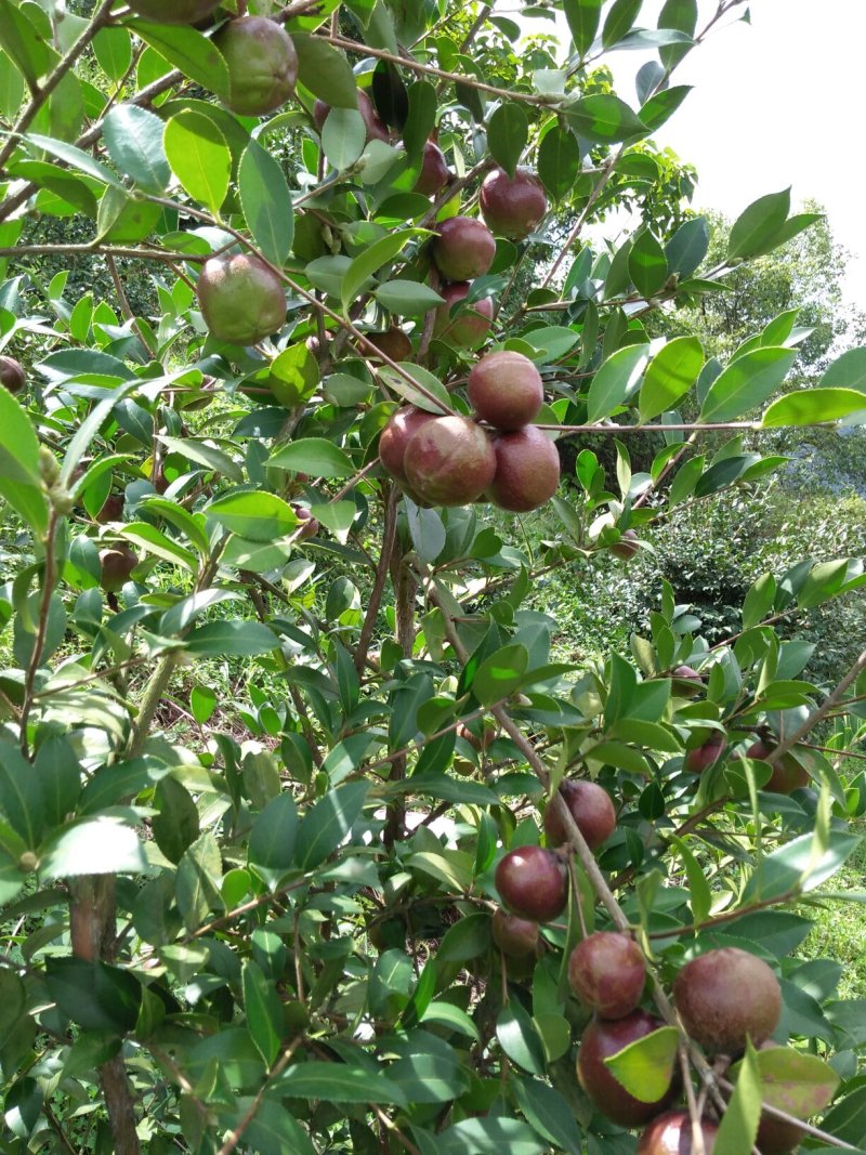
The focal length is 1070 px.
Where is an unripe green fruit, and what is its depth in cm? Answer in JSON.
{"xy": [258, 65], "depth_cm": 39.1}
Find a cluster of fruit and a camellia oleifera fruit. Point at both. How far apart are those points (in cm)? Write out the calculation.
Cluster of fruit: pixel (473, 447), depth ≈ 41.5 cm
Camellia oleifera fruit: pixel (605, 1079), depth ≈ 36.1 cm
Offset across the image ≈ 22.3 cm
Depth offset = 41.5 - 36.1 = 5.4 cm
Distance = sqrt(offset across the image^2 + depth offset^2) = sqrt(22.3^2 + 5.4^2) = 22.9 cm
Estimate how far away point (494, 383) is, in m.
0.43
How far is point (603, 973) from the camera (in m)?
0.36
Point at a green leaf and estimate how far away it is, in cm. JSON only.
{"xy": [265, 202], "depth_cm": 41.9}
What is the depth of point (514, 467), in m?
0.43
